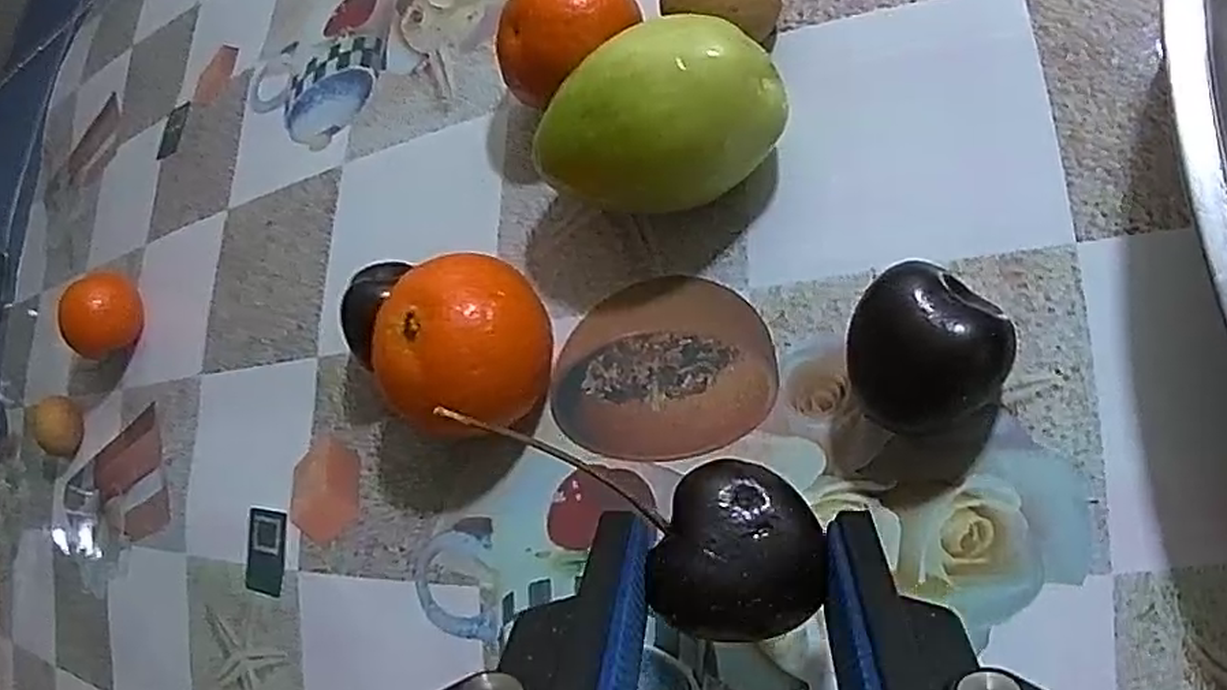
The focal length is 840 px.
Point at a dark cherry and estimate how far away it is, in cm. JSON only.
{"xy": [735, 545], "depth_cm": 11.6}
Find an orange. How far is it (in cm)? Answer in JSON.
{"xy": [463, 345], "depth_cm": 16.3}
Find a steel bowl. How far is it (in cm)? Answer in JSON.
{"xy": [1209, 150], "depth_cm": 11.3}
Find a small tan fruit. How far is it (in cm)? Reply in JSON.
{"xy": [55, 422], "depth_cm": 26.9}
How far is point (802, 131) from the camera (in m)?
0.179
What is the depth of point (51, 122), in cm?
38.0
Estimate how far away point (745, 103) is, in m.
0.156
